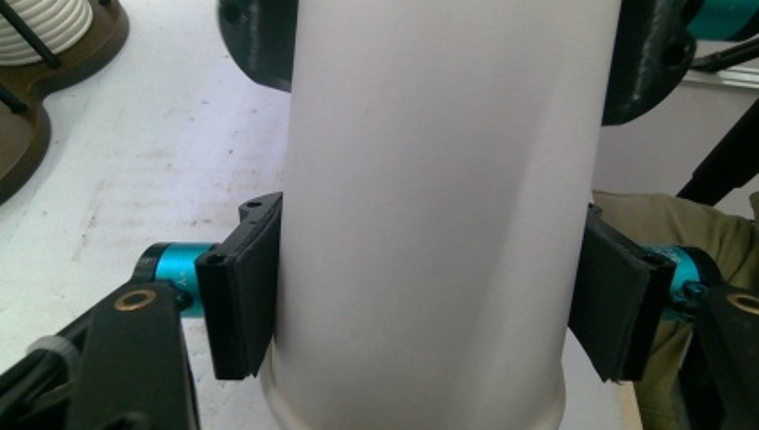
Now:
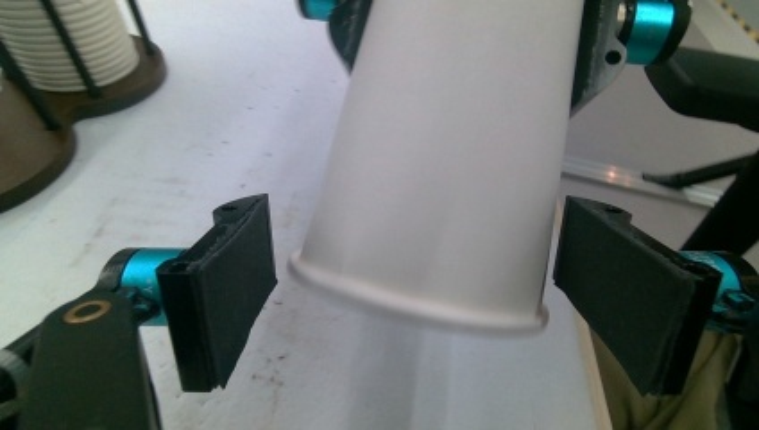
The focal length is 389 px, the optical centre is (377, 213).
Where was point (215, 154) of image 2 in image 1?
[197, 118]
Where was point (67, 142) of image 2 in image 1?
[38, 124]
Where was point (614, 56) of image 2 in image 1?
moved
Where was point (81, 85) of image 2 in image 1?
[35, 54]
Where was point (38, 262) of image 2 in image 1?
[40, 259]
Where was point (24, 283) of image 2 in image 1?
[32, 283]
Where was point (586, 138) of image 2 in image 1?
hidden
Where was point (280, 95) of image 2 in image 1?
hidden
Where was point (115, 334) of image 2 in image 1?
on the gripper
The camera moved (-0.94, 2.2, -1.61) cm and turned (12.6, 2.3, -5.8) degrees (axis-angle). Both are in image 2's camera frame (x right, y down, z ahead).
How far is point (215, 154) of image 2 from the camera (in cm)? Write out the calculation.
Match in image 1: (197, 118)
Lens distortion: small
Without the rotation = (197, 118) rotated by (-12.6, -2.3, 5.8) degrees = (190, 186)
Shift in y = 186 - 154 = 32 px
Pixels from centre = 186 - 213 = -27 px
Depth = (focal length * move down - pixels from centre * move ahead) / shift = (389 * 2.2 - (-27) * (-1.61)) / 32 = (855.8 - 43.47) / 32 = 812.33 / 32 = 25.4 cm
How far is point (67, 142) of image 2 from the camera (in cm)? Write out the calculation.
Match in image 1: (38, 124)
Lens distortion: small
Without the rotation = (38, 124) rotated by (-12.6, -2.3, 5.8) degrees = (29, 175)
Shift in x = 29 - 67 = -38 px
Pixels from centre = 29 - 377 = -348 px
Depth = (focal length * move right - pixels from centre * move ahead) / shift = (389 * (-0.94) - (-348) * (-1.61)) / (-38) = (-365.66 - 560.28) / (-38) = -925.94 / (-38) = 24.4 cm
